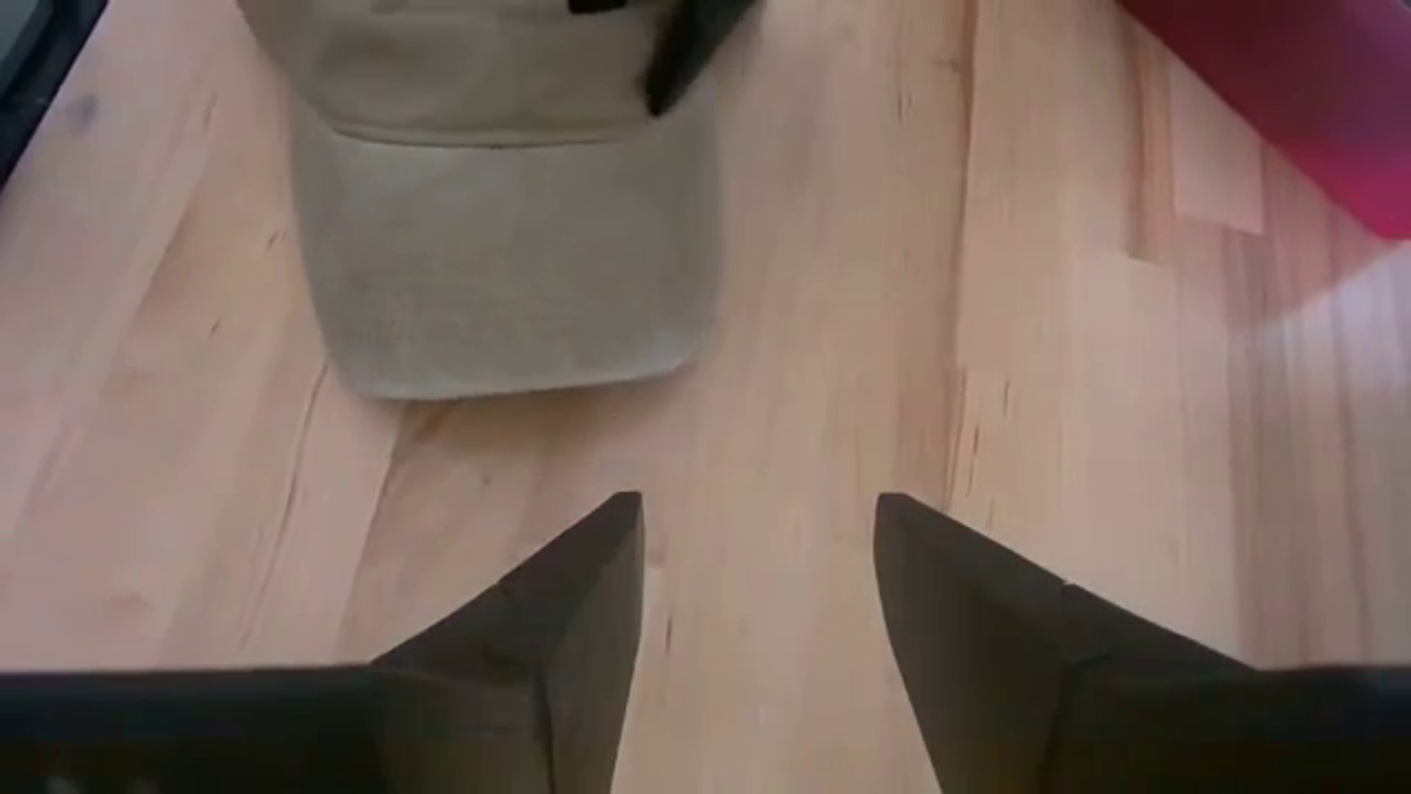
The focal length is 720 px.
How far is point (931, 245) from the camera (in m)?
0.278
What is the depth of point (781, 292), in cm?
26.3
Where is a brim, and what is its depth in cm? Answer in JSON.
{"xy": [497, 265], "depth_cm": 21.0}
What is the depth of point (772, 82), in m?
0.291
